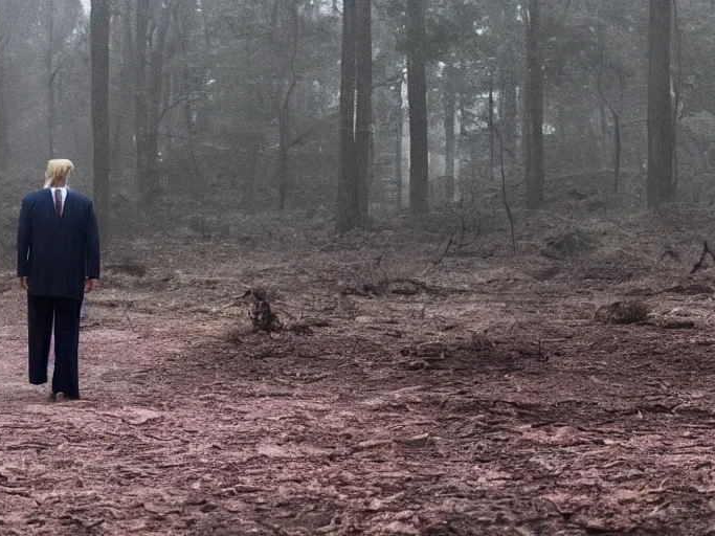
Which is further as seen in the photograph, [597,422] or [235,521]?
[597,422]

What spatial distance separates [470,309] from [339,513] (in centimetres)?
900

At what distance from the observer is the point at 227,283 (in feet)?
54.4

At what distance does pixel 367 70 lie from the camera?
88.8ft

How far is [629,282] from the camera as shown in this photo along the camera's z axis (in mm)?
15726

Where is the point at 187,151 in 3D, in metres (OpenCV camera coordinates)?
(-7.34, -5.06, 42.17)

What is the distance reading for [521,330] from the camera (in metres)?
10.7

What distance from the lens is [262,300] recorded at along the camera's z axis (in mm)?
10871

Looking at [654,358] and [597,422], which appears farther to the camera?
[654,358]

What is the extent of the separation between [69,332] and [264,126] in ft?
118

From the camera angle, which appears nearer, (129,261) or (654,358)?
(654,358)

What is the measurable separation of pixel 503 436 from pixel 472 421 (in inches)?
16.0

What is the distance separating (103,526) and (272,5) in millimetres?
38451

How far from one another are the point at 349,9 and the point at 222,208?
1129 cm

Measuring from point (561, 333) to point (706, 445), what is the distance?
5.27 metres

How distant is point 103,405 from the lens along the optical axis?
6.85 m

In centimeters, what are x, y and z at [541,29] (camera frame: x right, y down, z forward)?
(659, -852, 3415)

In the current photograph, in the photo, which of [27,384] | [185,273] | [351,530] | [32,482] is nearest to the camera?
[351,530]

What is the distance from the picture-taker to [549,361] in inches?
332

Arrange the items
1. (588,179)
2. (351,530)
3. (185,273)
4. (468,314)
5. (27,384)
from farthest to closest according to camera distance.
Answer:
(588,179)
(185,273)
(468,314)
(27,384)
(351,530)

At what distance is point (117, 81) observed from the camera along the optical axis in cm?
5087

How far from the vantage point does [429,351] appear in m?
8.99

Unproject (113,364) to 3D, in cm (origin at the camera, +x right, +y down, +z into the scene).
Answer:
(-224, 89, 896)
